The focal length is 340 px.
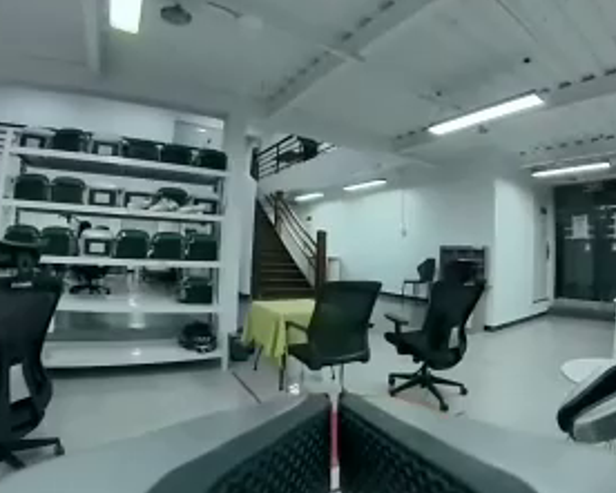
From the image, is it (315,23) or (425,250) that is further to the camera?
(425,250)

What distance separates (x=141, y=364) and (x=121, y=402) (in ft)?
2.52

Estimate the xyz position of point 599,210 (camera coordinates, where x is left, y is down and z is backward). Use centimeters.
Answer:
(-495.1, -56.8, -457.4)

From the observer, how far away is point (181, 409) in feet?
7.52

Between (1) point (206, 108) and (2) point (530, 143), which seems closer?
(1) point (206, 108)

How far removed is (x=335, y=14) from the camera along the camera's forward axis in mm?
2200

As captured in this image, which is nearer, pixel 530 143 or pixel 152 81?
pixel 152 81

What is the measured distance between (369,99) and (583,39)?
88.92 inches

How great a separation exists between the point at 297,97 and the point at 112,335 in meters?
3.12

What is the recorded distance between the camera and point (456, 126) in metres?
3.08

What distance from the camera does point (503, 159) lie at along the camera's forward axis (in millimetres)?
4648

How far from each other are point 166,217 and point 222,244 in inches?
27.03

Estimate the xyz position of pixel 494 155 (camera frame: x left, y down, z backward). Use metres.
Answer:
(-2.800, -1.372, -4.531)

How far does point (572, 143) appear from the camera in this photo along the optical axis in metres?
4.13

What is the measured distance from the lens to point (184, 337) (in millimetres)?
3075

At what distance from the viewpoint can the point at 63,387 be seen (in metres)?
2.34

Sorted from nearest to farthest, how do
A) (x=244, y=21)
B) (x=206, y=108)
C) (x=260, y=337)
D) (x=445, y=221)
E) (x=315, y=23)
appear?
(x=244, y=21)
(x=315, y=23)
(x=260, y=337)
(x=206, y=108)
(x=445, y=221)

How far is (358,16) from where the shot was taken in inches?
86.88

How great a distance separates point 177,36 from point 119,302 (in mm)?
2404

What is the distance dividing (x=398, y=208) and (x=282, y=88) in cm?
307.1

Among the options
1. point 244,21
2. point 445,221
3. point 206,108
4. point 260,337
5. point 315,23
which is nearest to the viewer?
point 244,21

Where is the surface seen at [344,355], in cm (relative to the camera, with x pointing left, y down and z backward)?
(-25.0, 76.3, -227.8)

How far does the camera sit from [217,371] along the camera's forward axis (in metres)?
3.07
